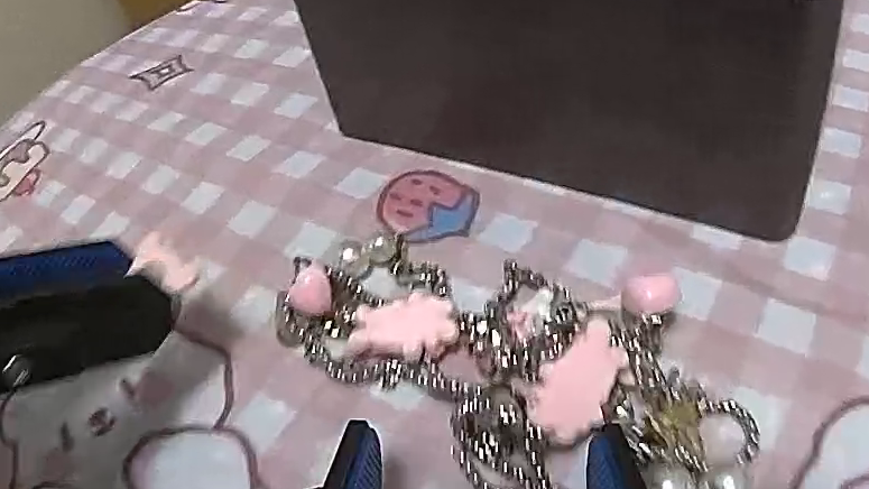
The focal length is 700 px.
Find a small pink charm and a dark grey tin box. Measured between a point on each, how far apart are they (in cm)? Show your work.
Small pink charm: pixel (566, 402), depth: about 12.9 cm
Dark grey tin box: pixel (603, 17), depth: about 13.7 cm
Difference in the image plane: about 7.8 cm
Depth difference = 13.7 - 12.9 = 0.8 cm
Straight-line distance = sqrt(difference in the image plane^2 + depth difference^2) = sqrt(7.8^2 + 0.8^2) = 7.8 cm
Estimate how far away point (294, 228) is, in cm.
18.7
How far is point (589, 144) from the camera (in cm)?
16.7
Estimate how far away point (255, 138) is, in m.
0.218
